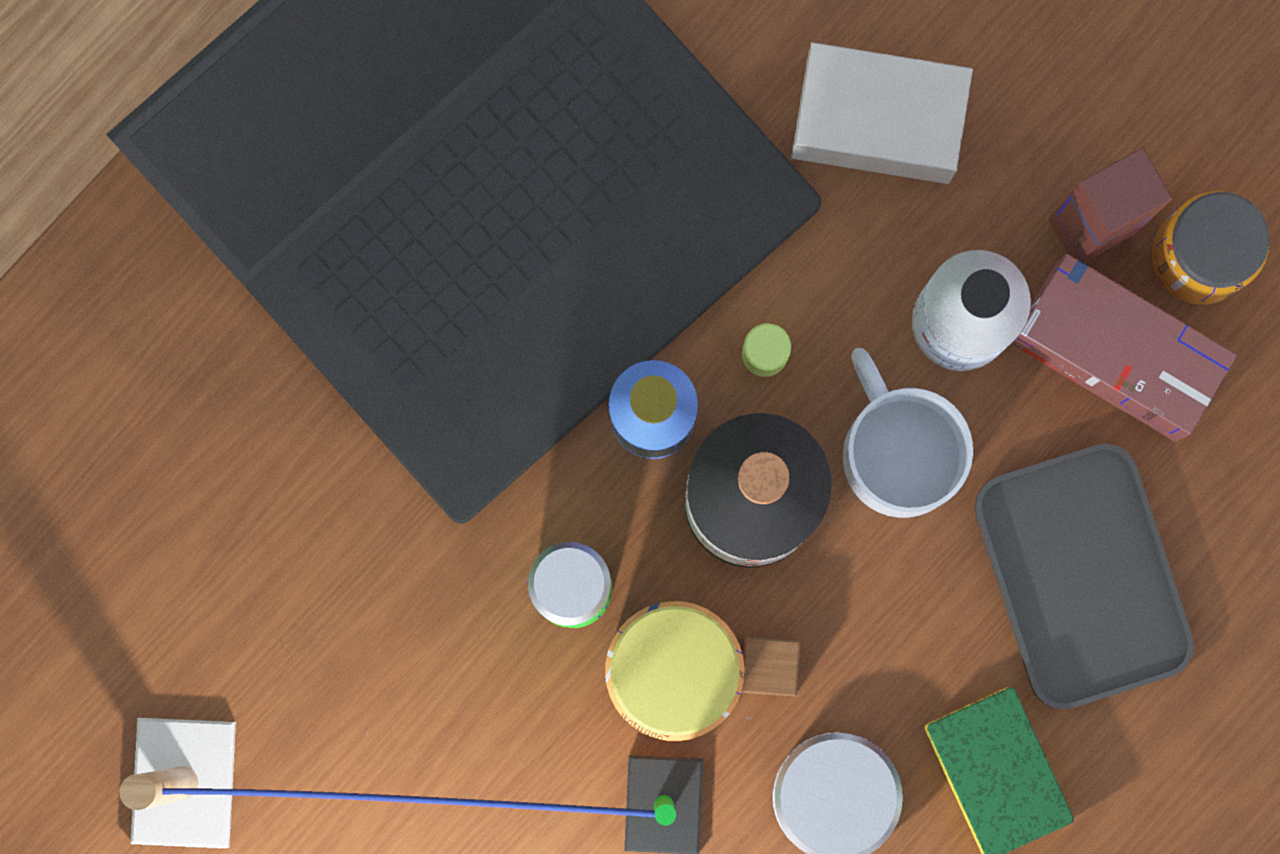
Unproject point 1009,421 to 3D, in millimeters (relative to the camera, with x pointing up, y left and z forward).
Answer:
(4, -249, 2625)

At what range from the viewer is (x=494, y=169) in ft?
8.61

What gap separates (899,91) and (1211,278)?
0.24 meters

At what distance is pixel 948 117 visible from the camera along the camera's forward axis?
2569mm

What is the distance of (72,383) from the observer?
2627mm

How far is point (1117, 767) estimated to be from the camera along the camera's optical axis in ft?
8.56

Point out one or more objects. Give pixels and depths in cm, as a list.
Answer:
- bottle (653, 409): 246.4 cm
- box (1123, 348): 255.1 cm

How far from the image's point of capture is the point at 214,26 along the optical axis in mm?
3332

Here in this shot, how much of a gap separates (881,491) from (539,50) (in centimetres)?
37.7

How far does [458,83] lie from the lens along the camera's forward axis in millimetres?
2618

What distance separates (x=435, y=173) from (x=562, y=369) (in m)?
0.16

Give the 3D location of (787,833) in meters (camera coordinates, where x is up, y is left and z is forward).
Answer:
(-0.269, -0.098, 2.574)

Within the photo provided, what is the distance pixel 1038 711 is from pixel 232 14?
3.589 ft

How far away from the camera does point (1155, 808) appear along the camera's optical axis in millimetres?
2607

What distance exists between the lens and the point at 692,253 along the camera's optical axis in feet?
8.60
